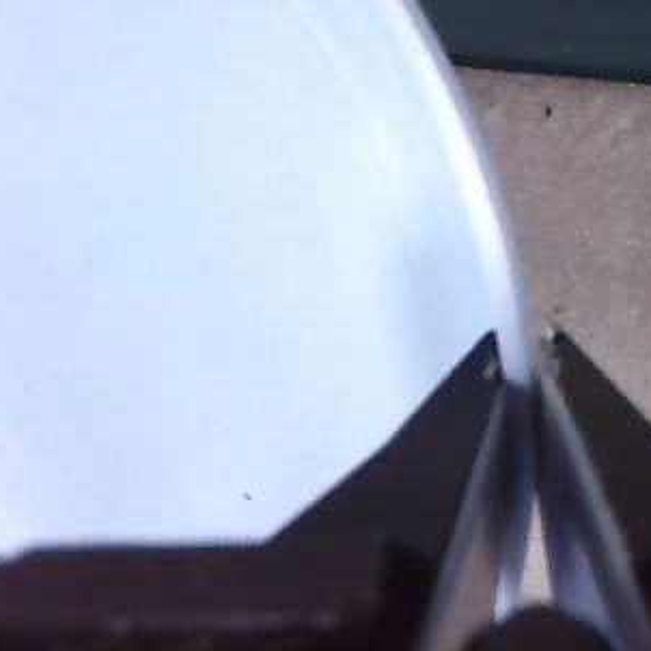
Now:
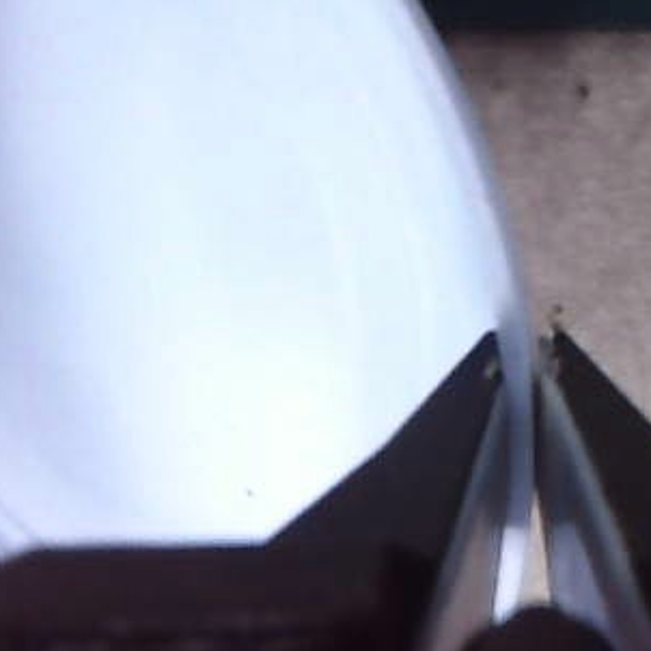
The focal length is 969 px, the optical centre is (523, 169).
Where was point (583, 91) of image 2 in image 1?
[548, 111]
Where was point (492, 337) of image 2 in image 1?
on the gripper
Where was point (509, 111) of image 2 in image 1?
[497, 119]
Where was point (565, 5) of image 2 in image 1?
[545, 56]
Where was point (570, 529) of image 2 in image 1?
on the gripper
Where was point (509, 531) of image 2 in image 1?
moved
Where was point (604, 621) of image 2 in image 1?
on the gripper
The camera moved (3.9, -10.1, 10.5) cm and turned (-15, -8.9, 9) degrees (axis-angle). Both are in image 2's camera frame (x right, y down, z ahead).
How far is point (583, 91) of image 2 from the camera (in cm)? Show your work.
Same point in image 1: (548, 111)
Lens distortion: small
With the camera's turn undone = (548, 111) rotated by (15, 8.9, -9) degrees = (675, -172)
Parallax in y = -172 - 91 = -263 px
Pixels from centre = -172 - 169 = -341 px
Depth = (focal length · move down - pixels from centre · move ahead) / parallax = (969 · (-10.1) - (-341) · 10.5) / (-263) = (-9786.9 - (-3580.5)) / (-263) = -6206.4 / (-263) = 23.6 cm
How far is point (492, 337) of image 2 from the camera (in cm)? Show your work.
Same point in image 1: it moves with the camera, so can't triangulate
Depth by eye ≈ 12.5 cm
